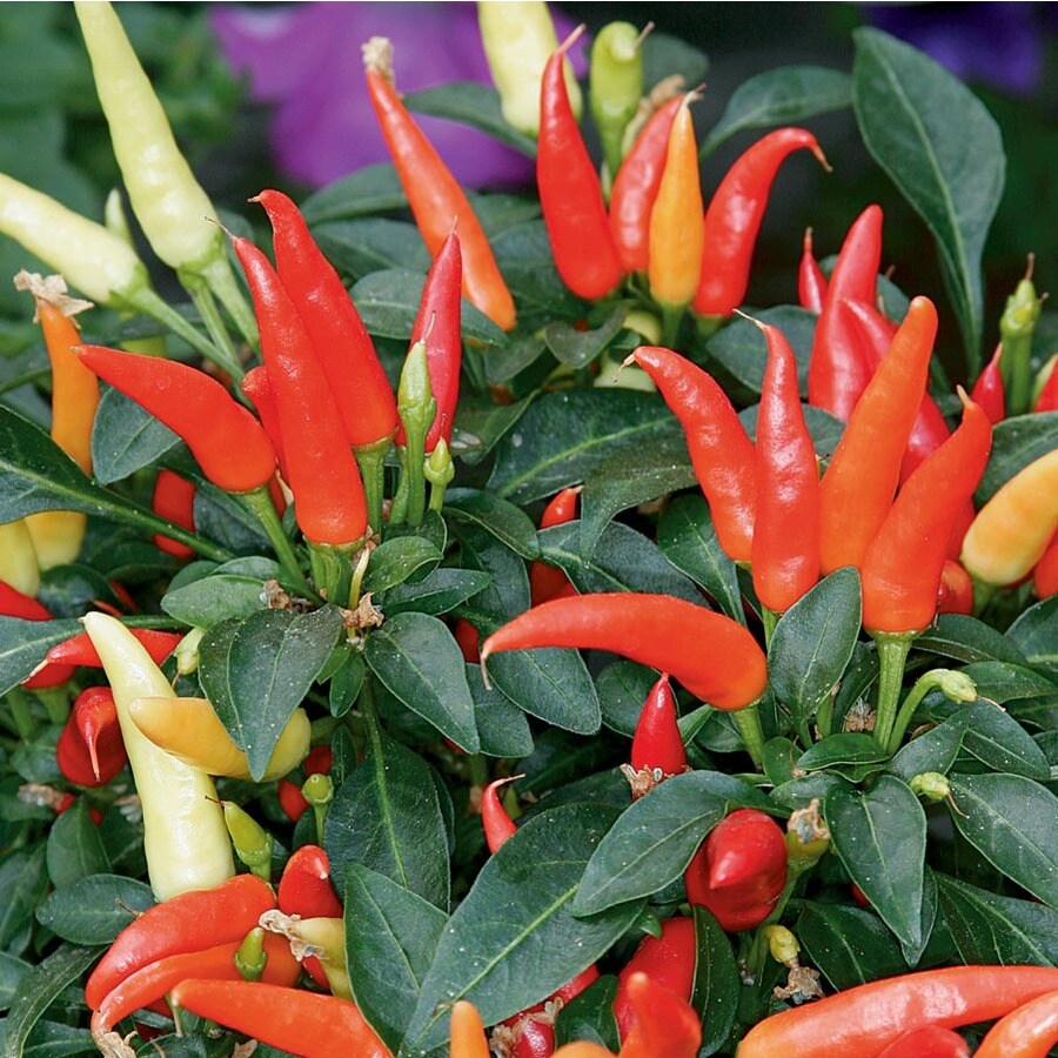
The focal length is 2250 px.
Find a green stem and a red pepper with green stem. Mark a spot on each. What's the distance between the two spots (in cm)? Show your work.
Green stem: pixel (890, 680), depth ≈ 34.6 cm
Red pepper with green stem: pixel (784, 488), depth ≈ 33.5 cm
Difference across the image ≈ 3.4 cm
Depth difference = 34.6 - 33.5 = 1.1 cm
Straight-line distance = √(difference across the image² + depth difference²) = √(3.4² + 1.1²) = 3.6 cm
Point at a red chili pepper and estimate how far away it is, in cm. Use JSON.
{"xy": [305, 413], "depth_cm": 33.9}
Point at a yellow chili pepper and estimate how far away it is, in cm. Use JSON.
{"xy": [162, 776], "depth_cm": 35.2}
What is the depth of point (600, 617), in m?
0.321
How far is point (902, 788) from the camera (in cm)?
32.8
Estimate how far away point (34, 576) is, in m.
0.396
